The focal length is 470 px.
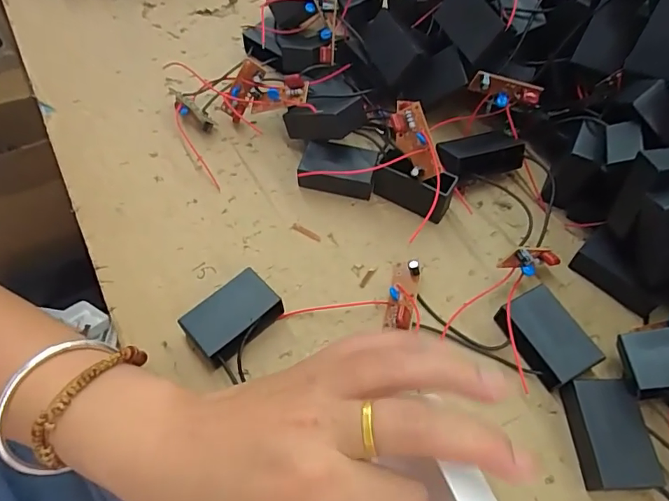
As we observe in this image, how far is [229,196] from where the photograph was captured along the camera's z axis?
30.9 centimetres

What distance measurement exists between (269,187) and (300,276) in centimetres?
7.1

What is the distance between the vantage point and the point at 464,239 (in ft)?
0.967

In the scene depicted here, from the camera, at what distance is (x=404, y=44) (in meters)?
0.314

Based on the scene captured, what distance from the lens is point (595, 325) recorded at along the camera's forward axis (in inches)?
10.33

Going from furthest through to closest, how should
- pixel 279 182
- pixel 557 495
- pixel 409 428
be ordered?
pixel 279 182 → pixel 557 495 → pixel 409 428

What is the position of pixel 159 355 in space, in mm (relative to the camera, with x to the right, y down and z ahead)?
(-92, 56, 251)

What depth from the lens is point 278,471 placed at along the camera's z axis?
0.531 feet

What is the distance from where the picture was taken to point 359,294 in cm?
27.3

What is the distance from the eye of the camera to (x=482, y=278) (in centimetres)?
27.8

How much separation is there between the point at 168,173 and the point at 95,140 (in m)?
0.064

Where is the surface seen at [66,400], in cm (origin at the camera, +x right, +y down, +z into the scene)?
(-11.2, 6.3, 19.8)

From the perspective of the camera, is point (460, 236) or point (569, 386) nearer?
point (569, 386)

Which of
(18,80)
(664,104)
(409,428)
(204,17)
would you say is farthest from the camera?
(18,80)

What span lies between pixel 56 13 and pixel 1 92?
1.025 meters

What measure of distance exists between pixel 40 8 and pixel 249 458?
444 mm

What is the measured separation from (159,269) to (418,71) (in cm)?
20.8

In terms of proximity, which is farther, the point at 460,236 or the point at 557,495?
the point at 460,236

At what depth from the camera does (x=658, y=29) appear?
0.853ft

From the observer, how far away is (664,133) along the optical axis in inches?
9.68

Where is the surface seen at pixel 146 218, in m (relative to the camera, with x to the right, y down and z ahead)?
(-0.118, -0.020, 0.297)

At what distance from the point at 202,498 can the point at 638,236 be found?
24.0 centimetres

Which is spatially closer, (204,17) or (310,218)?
(310,218)
